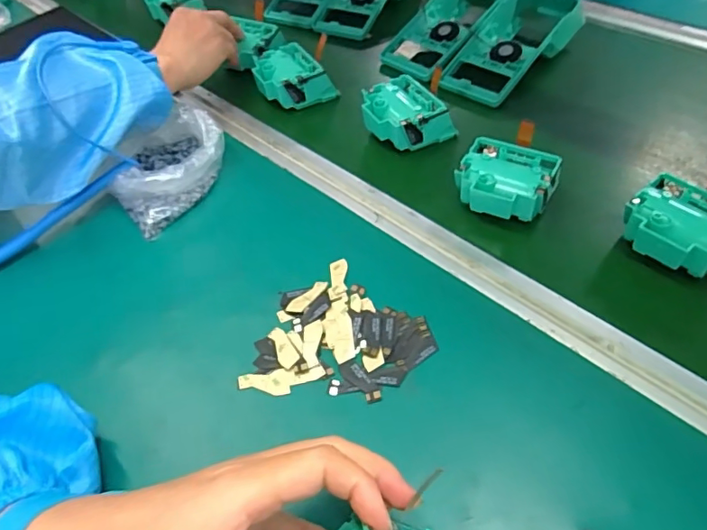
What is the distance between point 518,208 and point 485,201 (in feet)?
0.088

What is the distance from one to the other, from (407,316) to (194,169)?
9.56 inches

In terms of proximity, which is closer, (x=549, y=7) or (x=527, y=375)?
(x=527, y=375)

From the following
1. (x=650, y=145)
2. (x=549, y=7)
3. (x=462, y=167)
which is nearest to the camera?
(x=462, y=167)

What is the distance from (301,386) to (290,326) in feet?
0.162

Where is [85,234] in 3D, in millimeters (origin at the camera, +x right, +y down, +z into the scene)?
(-248, -28, 489)

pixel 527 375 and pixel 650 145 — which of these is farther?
pixel 650 145

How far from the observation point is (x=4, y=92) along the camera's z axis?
39.8 centimetres

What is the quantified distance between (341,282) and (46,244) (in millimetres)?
279

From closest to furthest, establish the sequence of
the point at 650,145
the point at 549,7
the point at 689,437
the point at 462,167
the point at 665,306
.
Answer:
the point at 689,437, the point at 665,306, the point at 462,167, the point at 650,145, the point at 549,7

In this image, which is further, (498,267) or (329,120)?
(329,120)

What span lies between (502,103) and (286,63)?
0.794 feet

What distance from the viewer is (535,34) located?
2.190ft

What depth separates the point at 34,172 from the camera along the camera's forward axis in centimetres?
43.0

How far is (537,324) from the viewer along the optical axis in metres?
0.378

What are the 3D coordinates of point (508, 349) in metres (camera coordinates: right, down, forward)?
(0.107, 0.059, 0.367)

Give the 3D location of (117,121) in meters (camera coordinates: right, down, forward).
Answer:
(-0.206, -0.126, 0.461)

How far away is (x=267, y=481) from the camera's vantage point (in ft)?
0.752

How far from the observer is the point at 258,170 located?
20.46 inches

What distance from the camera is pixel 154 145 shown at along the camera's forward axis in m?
0.538

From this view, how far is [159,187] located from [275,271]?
5.57 inches

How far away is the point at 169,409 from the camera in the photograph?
0.362m

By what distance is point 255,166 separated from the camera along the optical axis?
52.4cm
